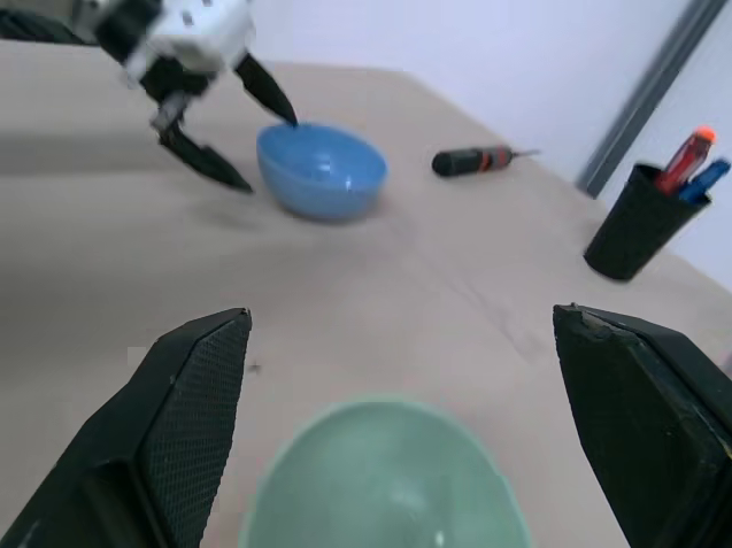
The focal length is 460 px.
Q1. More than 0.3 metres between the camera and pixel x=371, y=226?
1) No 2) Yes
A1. 2

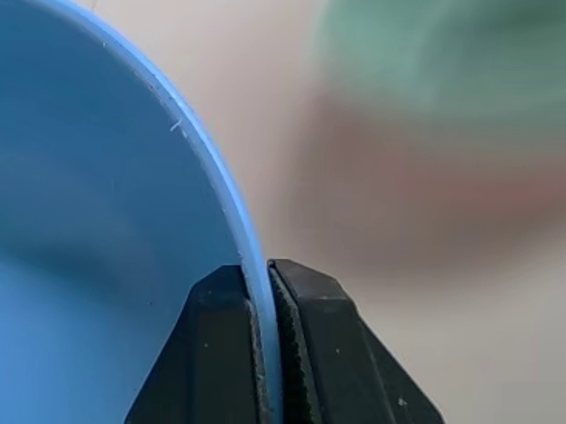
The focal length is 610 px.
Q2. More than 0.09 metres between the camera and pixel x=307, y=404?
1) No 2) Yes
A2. 1

